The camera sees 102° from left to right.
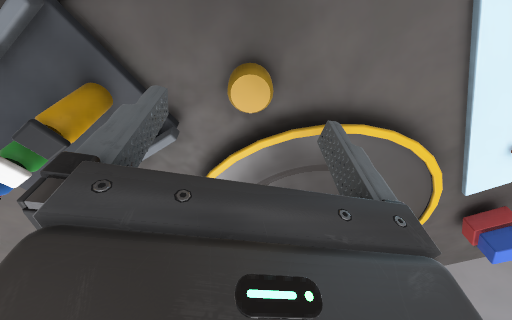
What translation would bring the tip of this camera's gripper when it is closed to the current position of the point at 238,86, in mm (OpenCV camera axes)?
(-9, -24, 7)

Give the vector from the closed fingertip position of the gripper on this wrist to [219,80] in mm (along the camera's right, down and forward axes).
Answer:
(-25, -34, 22)

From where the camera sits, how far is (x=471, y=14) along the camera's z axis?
0.15 metres

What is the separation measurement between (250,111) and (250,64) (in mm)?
35

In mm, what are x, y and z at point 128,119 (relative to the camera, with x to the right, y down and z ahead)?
(-60, -19, 99)

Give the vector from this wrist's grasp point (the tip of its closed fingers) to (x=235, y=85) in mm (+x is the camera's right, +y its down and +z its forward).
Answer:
(-11, -25, 7)

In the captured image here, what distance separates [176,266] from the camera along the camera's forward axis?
44mm

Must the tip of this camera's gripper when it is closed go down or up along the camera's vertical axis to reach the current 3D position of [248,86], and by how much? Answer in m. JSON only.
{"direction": "up", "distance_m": 0.025}

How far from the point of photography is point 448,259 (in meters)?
0.42

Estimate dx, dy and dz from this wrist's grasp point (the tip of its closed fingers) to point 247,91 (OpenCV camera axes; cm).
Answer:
(-0.2, -2.2, 1.0)

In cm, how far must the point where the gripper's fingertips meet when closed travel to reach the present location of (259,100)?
2.3

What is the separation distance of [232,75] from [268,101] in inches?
1.32

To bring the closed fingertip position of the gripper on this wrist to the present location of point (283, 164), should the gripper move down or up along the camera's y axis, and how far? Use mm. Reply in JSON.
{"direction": "down", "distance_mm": 35}

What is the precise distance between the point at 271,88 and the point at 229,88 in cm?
3.2

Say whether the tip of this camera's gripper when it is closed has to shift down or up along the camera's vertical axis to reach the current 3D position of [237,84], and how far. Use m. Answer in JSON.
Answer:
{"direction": "up", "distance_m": 0.026}

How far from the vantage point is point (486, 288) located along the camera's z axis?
4.228 feet

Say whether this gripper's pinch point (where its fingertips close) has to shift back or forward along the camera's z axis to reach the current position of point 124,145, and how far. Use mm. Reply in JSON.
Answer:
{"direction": "back", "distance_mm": 63}

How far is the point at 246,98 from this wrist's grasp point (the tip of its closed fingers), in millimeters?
22

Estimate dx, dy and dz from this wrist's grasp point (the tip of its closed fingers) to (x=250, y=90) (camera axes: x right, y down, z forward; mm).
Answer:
(0, -22, 9)

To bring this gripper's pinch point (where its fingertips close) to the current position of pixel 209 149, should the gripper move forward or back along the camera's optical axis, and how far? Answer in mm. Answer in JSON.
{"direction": "forward", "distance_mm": 68}
